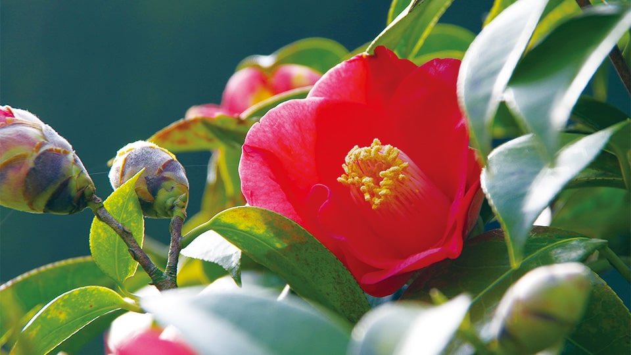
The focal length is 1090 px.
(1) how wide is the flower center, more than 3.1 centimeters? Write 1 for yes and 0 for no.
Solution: 0
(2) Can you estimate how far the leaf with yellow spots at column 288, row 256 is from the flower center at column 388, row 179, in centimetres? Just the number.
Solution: 3.7
